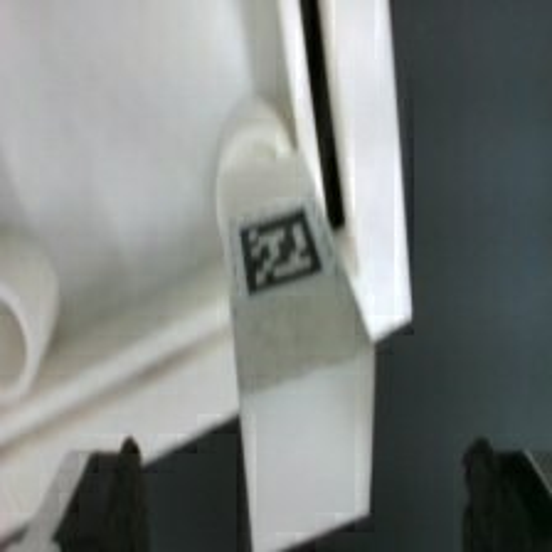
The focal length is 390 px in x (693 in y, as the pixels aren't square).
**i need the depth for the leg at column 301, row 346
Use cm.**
about 8.9 centimetres

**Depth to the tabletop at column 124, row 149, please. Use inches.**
about 6.7 inches

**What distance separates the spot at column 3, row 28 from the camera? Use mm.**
about 156 millimetres

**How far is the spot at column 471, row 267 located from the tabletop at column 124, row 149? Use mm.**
about 172 millimetres

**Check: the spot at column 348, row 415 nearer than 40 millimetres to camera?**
no

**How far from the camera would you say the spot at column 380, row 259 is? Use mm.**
about 164 millimetres

